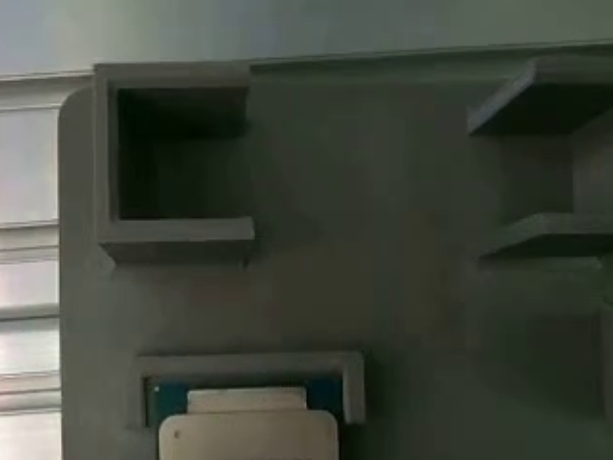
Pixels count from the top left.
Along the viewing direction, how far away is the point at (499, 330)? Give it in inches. 8.0 inches
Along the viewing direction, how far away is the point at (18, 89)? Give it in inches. 8.0 inches
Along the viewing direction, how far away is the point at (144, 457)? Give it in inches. 7.2 inches
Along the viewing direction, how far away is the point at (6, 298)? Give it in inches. 7.6 inches
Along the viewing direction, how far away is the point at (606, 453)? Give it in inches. 8.0 inches
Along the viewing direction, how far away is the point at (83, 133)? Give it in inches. 7.7 inches
